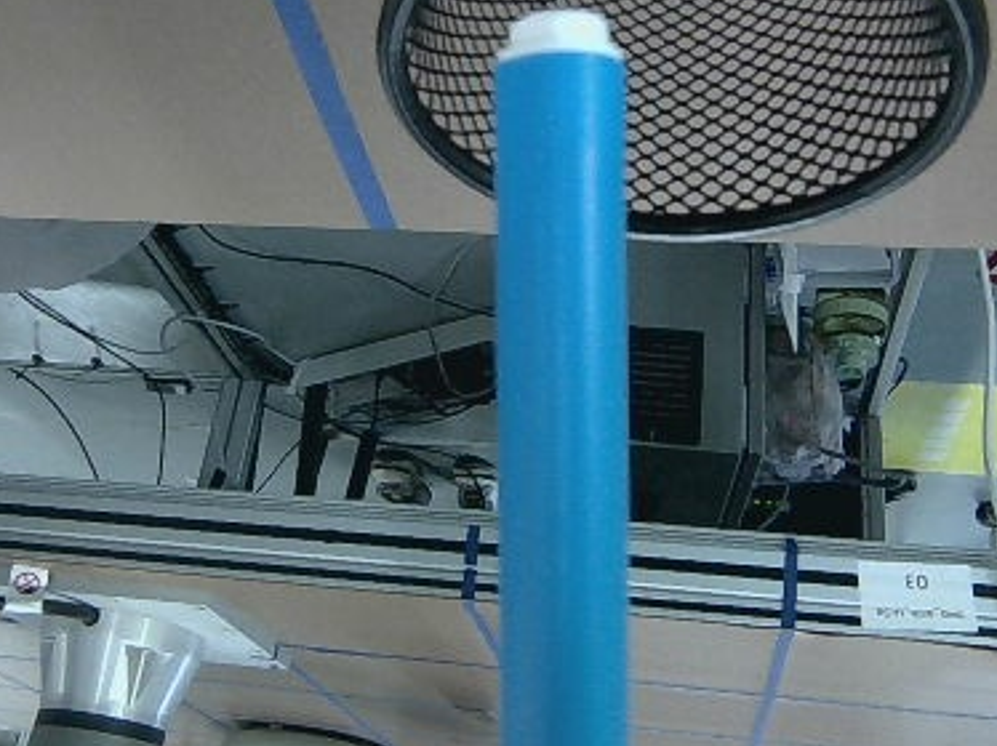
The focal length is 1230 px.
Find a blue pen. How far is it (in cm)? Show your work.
Location: (563, 448)
Edge pixels: (499, 455), (627, 454)
Apparent span = sqrt((627 - 499)^2 + (455 - 454)^2) = 128 px
Actual span: about 1.3 cm
Distance from the camera = focal length * actual span / apparent span = 1230 * 1.3 / 128 = 12.5 cm
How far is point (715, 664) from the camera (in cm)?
114.6
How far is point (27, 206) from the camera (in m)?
0.467
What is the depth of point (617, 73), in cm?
12.3
